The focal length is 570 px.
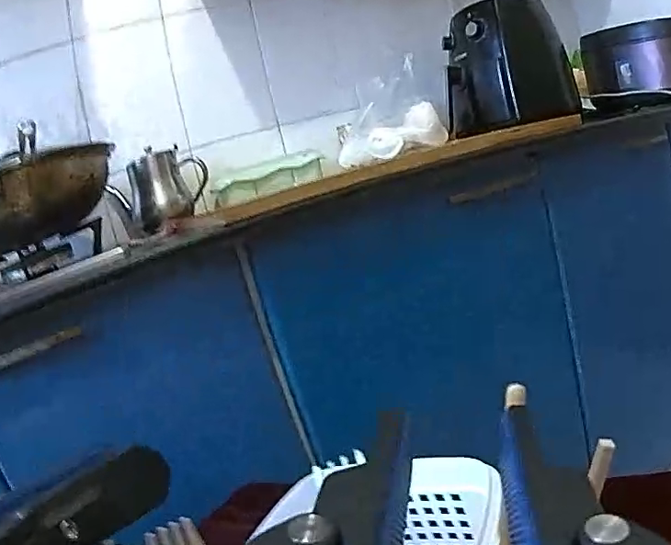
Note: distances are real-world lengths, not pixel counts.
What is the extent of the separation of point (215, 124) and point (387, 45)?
0.456m

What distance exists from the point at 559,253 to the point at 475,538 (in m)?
0.654

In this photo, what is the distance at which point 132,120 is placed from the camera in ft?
3.525

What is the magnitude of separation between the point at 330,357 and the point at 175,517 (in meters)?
0.289

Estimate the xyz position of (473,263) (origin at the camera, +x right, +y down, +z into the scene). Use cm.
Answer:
(19.6, -1.3, 78.5)

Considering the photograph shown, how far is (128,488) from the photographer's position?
5.78 inches

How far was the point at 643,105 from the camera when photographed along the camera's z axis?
1078 mm

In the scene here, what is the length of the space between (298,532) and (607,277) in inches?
37.19

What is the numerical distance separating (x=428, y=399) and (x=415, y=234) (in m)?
0.231

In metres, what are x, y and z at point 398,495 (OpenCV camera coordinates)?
(0.010, 0.041, 0.097)

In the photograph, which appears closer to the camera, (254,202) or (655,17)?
(254,202)

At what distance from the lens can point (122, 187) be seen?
1072 millimetres

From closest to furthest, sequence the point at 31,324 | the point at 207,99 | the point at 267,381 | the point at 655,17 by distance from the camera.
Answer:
the point at 31,324
the point at 267,381
the point at 207,99
the point at 655,17

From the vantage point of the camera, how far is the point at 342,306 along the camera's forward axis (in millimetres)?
713

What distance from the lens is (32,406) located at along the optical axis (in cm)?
57.2

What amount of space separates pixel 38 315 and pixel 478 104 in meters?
0.891

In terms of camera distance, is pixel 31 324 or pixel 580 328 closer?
pixel 31 324

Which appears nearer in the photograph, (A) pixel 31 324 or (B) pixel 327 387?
(A) pixel 31 324

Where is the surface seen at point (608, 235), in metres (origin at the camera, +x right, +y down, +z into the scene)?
(0.471, -0.066, 0.894)

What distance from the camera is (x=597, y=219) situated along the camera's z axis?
881mm

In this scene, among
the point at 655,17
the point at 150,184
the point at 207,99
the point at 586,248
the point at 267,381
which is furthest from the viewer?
the point at 655,17

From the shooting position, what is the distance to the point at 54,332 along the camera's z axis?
0.579 metres

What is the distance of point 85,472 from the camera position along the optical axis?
14.2 centimetres
